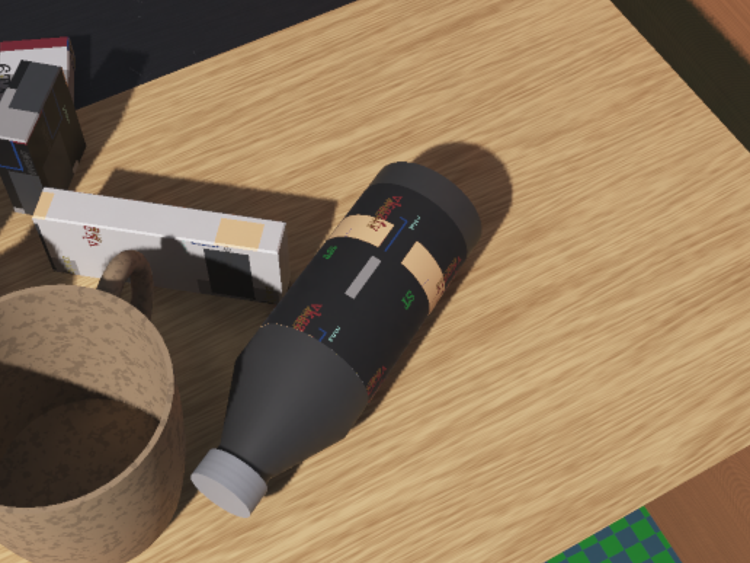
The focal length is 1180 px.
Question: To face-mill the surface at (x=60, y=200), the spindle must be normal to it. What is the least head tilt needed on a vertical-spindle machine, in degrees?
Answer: roughly 0 degrees

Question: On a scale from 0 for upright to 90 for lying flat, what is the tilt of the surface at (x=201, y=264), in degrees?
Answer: roughly 0 degrees

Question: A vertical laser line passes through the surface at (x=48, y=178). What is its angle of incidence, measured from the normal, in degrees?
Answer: roughly 90 degrees

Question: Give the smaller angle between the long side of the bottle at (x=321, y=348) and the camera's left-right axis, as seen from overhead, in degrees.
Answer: roughly 59 degrees

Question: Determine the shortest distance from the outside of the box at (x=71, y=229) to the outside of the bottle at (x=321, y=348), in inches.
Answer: roughly 0.4 inches

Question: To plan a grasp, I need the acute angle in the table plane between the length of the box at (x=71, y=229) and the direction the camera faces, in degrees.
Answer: roughly 81 degrees

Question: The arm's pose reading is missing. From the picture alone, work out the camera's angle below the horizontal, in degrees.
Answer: roughly 57 degrees

